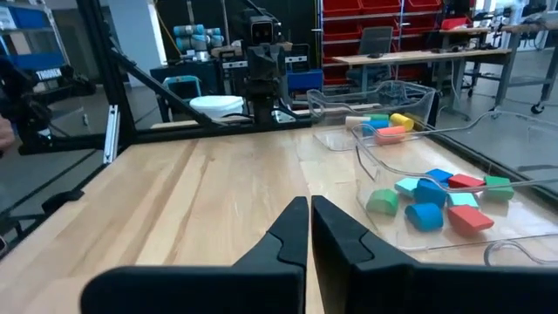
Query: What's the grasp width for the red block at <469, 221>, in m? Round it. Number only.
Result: 0.04
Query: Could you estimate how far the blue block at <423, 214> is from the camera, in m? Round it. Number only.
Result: 0.35
